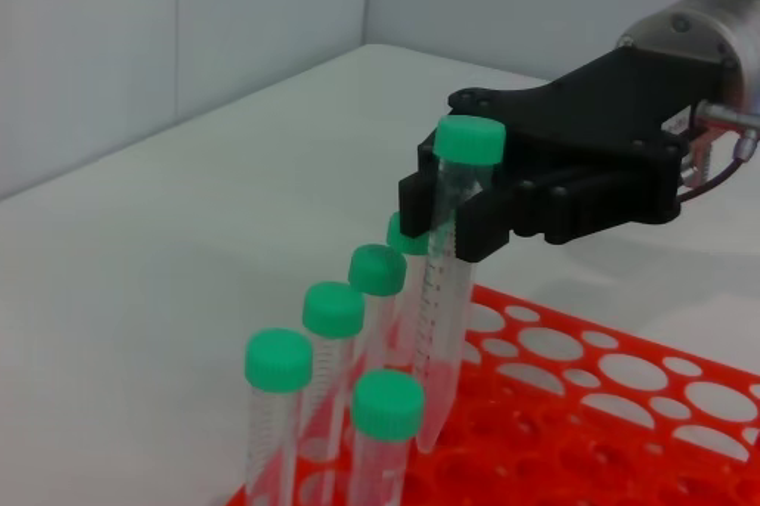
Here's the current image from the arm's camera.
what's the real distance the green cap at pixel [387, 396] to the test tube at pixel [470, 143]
10 centimeters
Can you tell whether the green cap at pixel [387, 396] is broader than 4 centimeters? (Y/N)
N
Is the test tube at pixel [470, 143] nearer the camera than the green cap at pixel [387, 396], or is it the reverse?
The green cap
